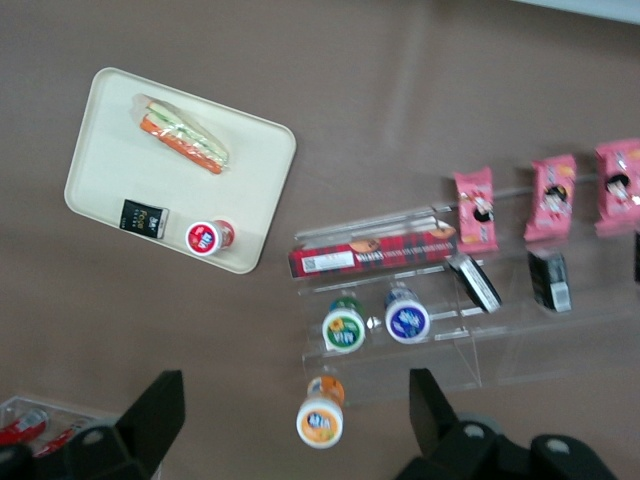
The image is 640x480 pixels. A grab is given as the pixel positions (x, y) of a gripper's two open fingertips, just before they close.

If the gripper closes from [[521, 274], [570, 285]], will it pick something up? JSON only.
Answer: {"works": true}

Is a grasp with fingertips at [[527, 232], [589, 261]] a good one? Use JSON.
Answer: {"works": false, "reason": "slips"}

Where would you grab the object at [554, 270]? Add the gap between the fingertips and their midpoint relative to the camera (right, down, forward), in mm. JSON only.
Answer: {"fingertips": [[522, 284], [571, 277]], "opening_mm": 64, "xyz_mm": [301, 55, 518]}

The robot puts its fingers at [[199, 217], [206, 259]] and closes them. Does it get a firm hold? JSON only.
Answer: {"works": true}

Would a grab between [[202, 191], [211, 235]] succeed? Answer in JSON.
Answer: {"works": false, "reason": "finger_hits_object"}

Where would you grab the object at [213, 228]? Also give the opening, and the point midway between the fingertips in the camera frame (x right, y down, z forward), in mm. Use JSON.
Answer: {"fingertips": [[206, 215], [215, 258]], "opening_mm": 72, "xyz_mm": [-184, -5, 625]}

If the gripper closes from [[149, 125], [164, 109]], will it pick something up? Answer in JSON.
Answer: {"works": false, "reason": "too_narrow"}

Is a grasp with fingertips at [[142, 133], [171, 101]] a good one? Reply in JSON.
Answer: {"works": true}

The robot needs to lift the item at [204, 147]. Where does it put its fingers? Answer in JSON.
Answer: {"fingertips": [[154, 145], [179, 105]]}

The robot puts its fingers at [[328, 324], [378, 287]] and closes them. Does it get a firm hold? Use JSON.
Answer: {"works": false, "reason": "finger_hits_object"}

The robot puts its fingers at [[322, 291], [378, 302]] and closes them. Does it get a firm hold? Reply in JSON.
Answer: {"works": false, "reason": "slips"}

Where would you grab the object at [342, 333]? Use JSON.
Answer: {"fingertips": [[317, 319], [372, 330]]}

